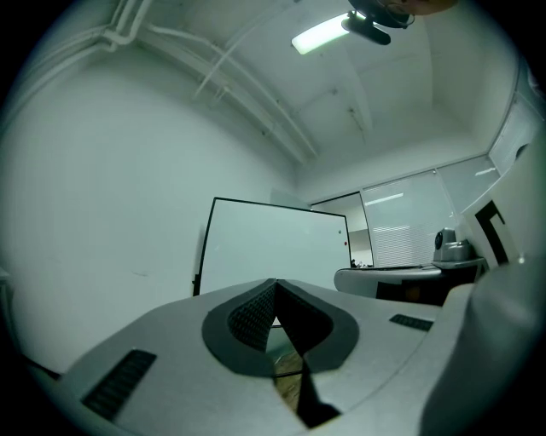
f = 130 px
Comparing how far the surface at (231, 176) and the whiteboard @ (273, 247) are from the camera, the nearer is the whiteboard @ (273, 247).
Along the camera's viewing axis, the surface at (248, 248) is 0.88 m out.
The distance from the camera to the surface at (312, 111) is 1.86 m.
